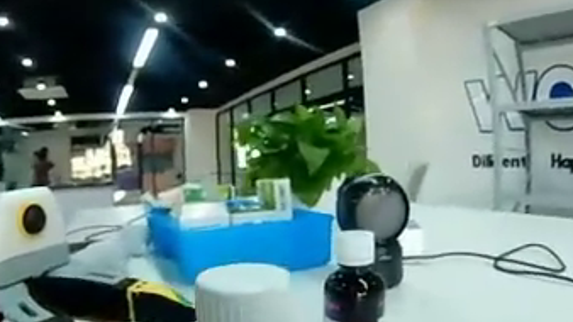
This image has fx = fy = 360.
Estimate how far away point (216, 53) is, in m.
4.874
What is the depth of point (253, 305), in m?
0.090
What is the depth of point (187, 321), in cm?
22.9
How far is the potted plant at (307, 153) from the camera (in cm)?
84.6
